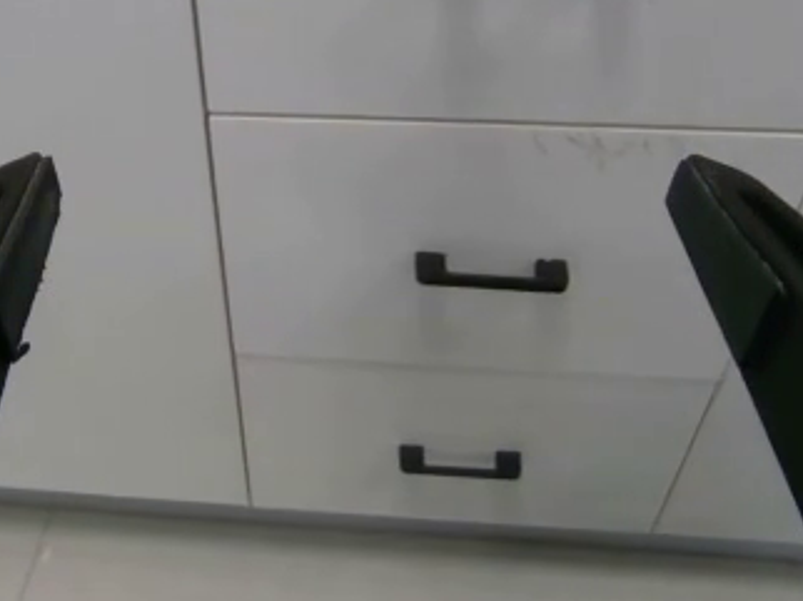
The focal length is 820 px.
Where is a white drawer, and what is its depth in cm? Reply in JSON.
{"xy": [594, 430], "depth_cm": 65.7}
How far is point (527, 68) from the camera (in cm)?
46.6
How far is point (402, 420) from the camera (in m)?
0.666
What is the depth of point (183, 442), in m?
0.706
